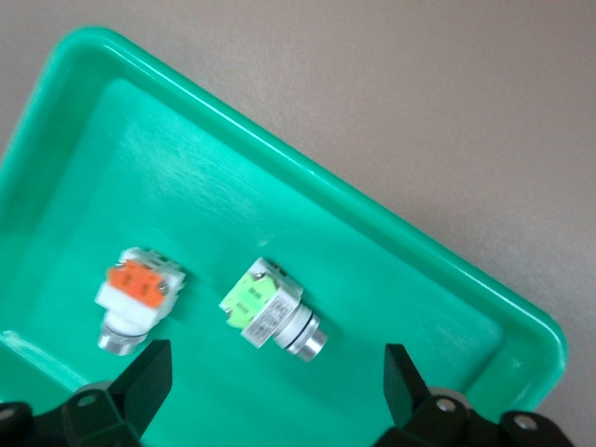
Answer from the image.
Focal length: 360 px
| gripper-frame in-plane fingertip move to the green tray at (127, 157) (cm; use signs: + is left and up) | +10.1, +10.1 |
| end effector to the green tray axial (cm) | 7.5 |
